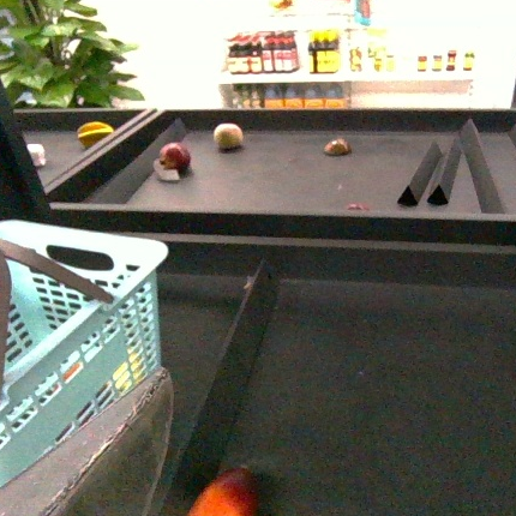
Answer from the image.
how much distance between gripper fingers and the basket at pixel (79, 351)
0.428 m.

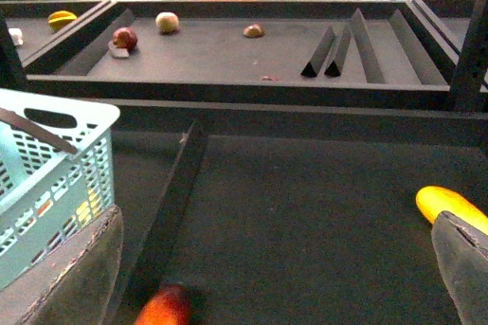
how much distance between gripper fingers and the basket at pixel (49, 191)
0.437 m.

